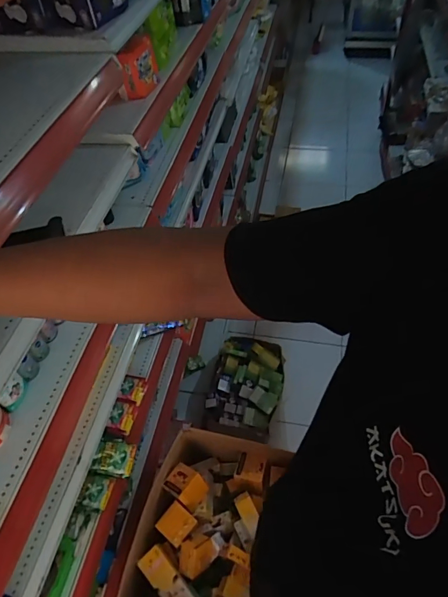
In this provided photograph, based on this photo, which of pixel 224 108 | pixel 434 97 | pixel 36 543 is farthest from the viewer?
pixel 434 97

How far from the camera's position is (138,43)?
2.847ft

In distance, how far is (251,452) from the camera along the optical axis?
41.48 inches

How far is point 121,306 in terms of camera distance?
404 millimetres

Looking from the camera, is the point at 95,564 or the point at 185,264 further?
the point at 95,564

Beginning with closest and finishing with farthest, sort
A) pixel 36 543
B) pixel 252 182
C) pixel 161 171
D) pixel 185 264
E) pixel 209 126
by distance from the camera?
pixel 185 264 → pixel 36 543 → pixel 161 171 → pixel 209 126 → pixel 252 182

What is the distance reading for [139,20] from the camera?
34.03 inches

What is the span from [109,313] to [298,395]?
1.379 meters

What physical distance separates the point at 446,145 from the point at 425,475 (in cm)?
165.5

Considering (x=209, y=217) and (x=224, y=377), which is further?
(x=209, y=217)

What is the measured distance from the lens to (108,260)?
391mm

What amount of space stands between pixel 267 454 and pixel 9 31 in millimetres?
1014

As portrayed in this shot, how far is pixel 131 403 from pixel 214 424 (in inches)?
19.52

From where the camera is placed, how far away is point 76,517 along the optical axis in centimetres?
86.2

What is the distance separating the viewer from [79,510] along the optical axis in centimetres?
86.7

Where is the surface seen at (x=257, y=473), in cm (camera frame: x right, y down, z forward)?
(8.0, 42.5, 102.4)

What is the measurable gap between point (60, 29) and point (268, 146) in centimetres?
209.1

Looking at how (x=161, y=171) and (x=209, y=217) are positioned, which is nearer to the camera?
(x=161, y=171)

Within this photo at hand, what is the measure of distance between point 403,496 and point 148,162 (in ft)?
3.173

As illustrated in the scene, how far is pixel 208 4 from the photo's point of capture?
125.2cm

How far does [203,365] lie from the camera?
5.506ft

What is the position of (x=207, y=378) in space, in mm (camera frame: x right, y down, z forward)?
(-67, 315, 1661)

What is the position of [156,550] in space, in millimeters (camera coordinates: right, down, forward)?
(-146, 547, 915)
